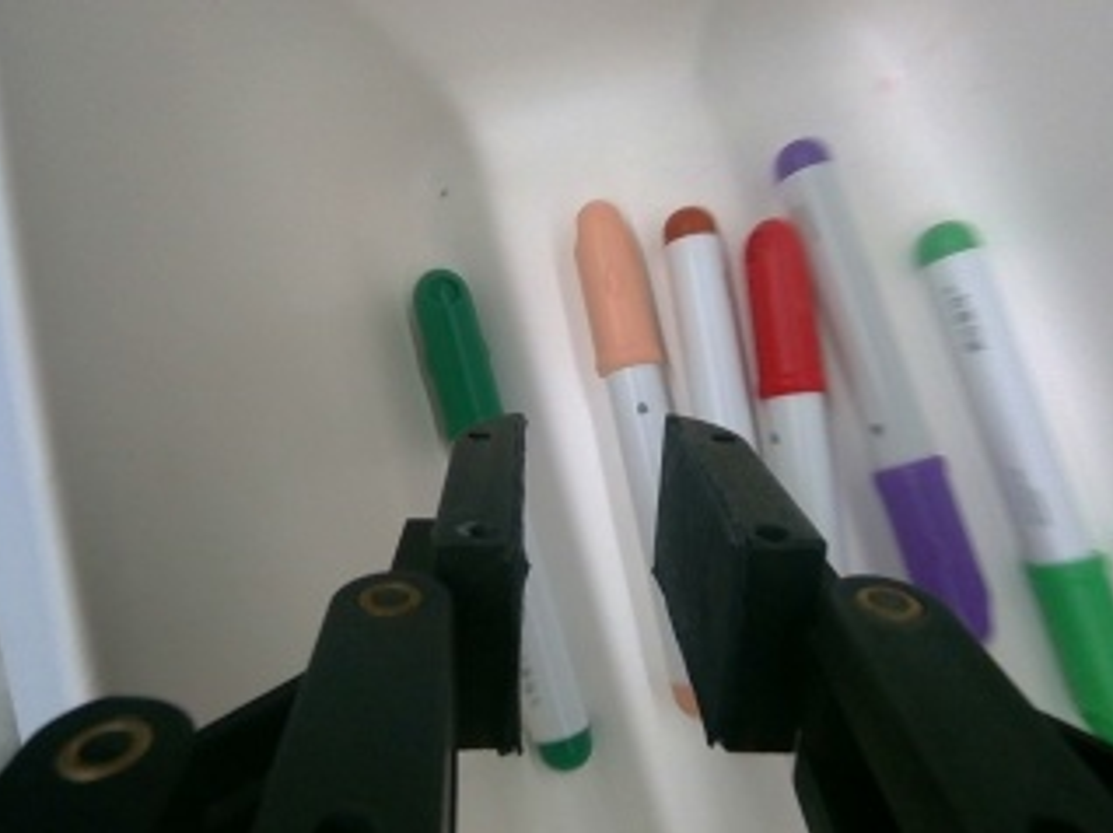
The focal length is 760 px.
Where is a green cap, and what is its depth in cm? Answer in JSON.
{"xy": [460, 365], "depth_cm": 20.0}
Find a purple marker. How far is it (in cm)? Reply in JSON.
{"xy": [911, 481], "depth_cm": 18.2}
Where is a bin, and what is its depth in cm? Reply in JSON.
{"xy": [201, 169], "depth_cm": 11.5}
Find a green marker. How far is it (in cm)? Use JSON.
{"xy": [1104, 673], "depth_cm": 17.6}
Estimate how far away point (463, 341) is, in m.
0.201
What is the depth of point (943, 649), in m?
0.062
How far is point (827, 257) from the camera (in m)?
0.193
